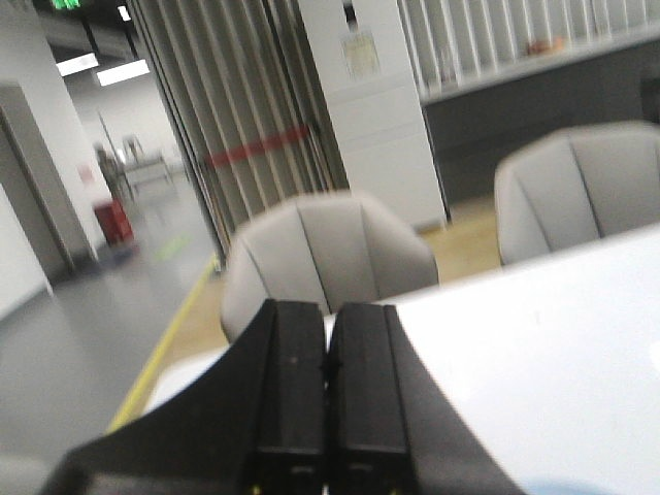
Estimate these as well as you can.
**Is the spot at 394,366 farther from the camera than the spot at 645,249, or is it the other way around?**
the spot at 645,249

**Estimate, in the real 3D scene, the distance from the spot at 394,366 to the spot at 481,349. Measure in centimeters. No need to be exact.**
67cm

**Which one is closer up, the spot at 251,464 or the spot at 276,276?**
the spot at 251,464

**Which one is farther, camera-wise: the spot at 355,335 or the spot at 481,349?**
the spot at 481,349

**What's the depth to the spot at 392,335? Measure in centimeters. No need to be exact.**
10cm

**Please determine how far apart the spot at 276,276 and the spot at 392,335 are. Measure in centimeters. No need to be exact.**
108cm

